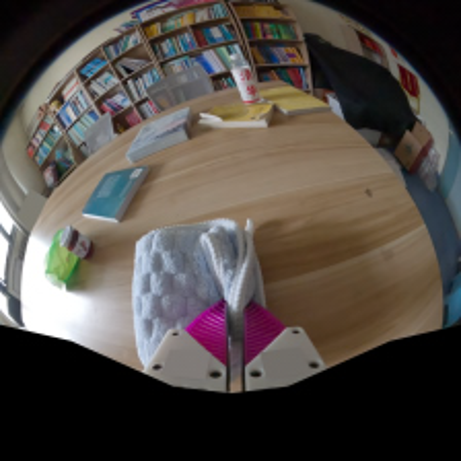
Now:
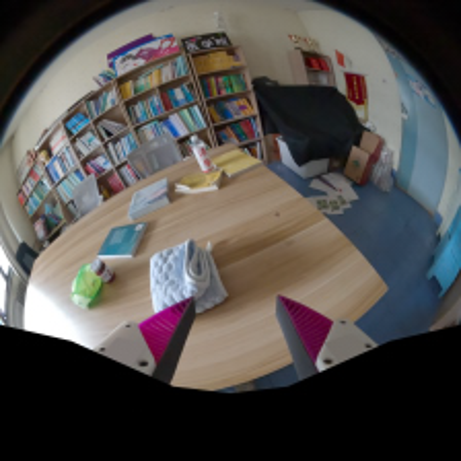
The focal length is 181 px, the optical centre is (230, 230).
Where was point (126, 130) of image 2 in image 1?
[150, 66]
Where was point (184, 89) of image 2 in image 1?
[222, 29]
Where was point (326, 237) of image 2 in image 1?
[423, 257]
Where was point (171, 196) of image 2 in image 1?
[192, 131]
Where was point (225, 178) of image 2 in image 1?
[278, 114]
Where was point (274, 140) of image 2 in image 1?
[324, 96]
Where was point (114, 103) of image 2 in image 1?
[137, 43]
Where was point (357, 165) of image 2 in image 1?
[408, 151]
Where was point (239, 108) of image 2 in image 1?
[287, 55]
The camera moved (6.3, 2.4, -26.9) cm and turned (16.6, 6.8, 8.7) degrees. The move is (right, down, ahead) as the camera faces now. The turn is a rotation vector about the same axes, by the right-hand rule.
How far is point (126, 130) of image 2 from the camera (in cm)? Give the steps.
In image 1: (150, 66)
Lens distortion: too large to triangulate
Depth by eye: about 150.9 cm
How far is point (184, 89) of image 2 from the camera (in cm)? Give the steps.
In image 1: (222, 29)
Lens distortion: too large to triangulate
Depth by eye: about 145.6 cm
